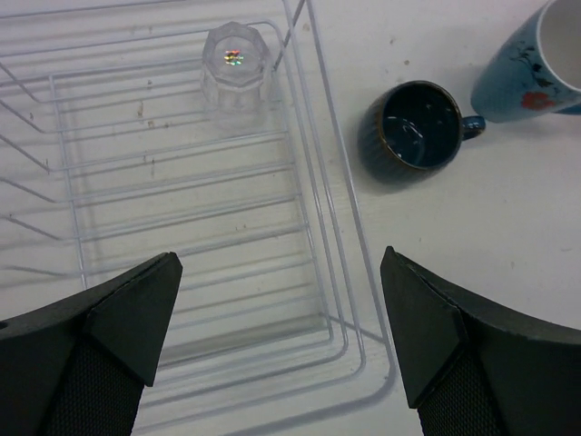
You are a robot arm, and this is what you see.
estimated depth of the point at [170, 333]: 0.311 meters.
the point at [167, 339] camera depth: 0.310 meters.
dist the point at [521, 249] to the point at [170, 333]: 0.352 meters.
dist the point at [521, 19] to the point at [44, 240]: 0.530 meters.
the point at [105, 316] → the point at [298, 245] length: 0.243 meters.
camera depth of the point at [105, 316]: 0.095 meters.
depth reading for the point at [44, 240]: 0.306 meters.
